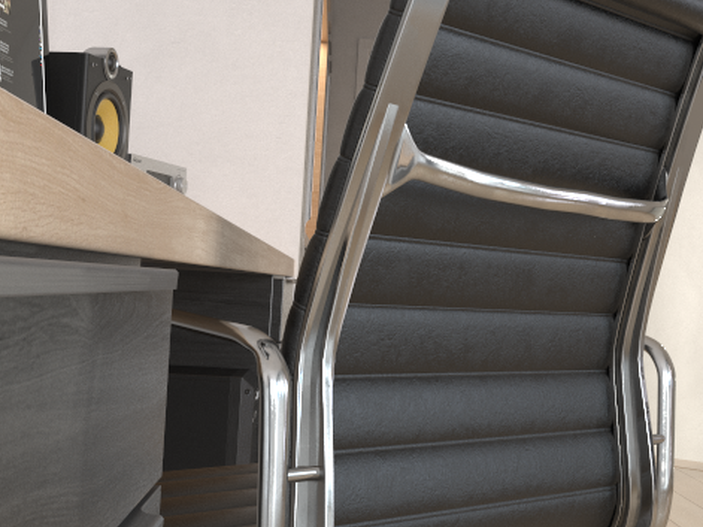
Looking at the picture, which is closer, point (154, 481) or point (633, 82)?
point (154, 481)

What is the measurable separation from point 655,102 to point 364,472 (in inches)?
18.5

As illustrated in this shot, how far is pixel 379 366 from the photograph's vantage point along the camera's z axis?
110 cm

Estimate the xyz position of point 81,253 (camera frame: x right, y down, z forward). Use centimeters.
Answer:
(-12, 0, 61)

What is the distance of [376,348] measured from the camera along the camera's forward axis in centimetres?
109

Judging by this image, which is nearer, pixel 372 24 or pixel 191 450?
pixel 191 450

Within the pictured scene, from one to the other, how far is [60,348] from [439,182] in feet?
1.91

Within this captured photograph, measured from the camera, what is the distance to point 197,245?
36.1 inches

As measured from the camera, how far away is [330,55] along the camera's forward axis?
25.5ft

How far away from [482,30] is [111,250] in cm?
56

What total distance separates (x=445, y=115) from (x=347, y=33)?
683cm

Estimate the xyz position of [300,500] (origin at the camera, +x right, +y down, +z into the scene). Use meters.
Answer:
(-0.04, 0.18, 1.00)

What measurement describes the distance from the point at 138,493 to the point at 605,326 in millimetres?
733

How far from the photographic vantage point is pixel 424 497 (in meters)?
1.12

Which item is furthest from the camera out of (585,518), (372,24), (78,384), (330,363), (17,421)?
(372,24)

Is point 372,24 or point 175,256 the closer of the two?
point 175,256

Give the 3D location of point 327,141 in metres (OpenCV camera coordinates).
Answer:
(-0.13, -0.71, 7.78)

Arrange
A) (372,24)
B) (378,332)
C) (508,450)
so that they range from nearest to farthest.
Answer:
(378,332), (508,450), (372,24)

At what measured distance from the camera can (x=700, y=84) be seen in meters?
1.27

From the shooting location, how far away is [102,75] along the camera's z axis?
7.97 feet

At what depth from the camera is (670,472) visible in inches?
53.7

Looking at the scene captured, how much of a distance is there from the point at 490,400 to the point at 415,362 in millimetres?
108

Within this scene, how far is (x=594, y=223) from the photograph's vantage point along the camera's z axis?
49.4 inches
